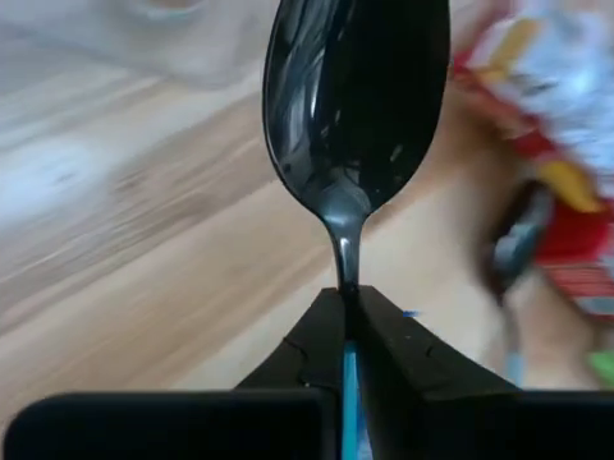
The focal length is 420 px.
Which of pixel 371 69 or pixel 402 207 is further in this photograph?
pixel 402 207

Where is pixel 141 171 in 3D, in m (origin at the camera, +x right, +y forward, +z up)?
(-0.061, 0.153, 0.021)

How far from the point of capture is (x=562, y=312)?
0.261 meters

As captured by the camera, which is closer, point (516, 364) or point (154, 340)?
point (154, 340)

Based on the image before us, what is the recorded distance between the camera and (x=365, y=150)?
3.87 inches

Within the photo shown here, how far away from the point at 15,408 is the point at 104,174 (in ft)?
0.259

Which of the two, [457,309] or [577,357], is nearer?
[457,309]

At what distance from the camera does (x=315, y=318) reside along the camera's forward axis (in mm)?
84

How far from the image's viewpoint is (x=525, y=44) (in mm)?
190

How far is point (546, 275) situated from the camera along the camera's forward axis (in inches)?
10.11

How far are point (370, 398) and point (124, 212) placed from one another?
0.360ft

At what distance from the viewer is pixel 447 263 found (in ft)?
0.720

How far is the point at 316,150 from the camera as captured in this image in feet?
0.320

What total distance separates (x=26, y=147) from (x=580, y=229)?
0.254 meters

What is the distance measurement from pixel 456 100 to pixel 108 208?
0.196 metres

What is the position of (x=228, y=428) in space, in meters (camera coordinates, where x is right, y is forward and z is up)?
(-0.007, 0.035, -0.017)

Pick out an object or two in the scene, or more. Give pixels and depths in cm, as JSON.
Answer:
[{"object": "glossy black spoon", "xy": [349, 116], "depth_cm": 9.6}]

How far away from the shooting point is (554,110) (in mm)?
187
